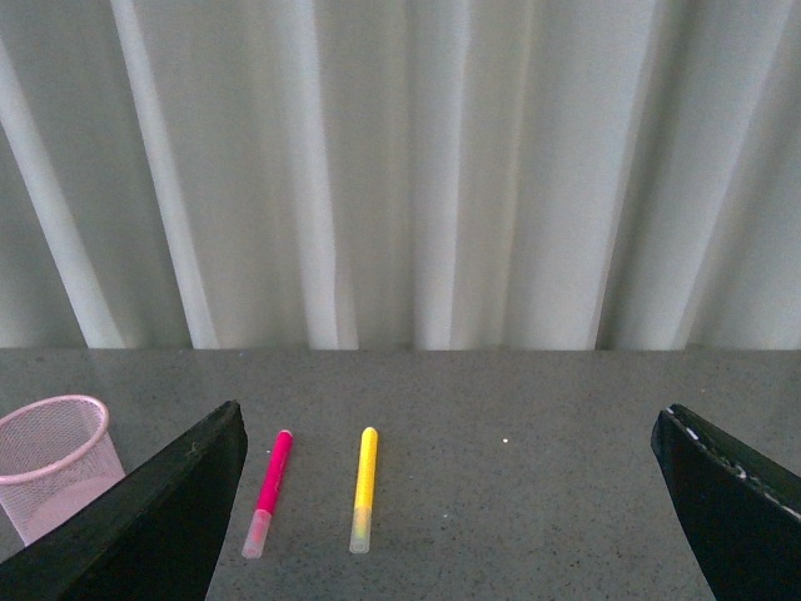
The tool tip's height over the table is 293 millimeters.
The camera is 360 millimeters above the table.
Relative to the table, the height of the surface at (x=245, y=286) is 80 millimeters.
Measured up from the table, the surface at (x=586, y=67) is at 335 millimeters.
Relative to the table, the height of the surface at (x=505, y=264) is 100 millimeters.
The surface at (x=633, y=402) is 0 millimeters above the table.
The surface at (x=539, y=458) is 0 millimeters above the table.
